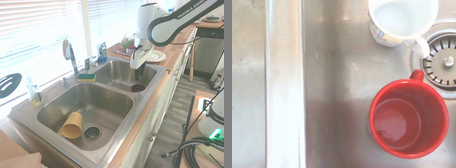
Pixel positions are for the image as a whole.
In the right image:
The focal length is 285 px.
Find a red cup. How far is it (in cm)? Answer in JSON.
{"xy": [408, 118], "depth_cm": 43.0}
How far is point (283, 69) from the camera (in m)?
0.228
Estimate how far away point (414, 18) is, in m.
0.396
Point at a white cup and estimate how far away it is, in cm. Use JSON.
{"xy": [402, 11], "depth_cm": 41.1}
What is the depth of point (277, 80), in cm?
22.7
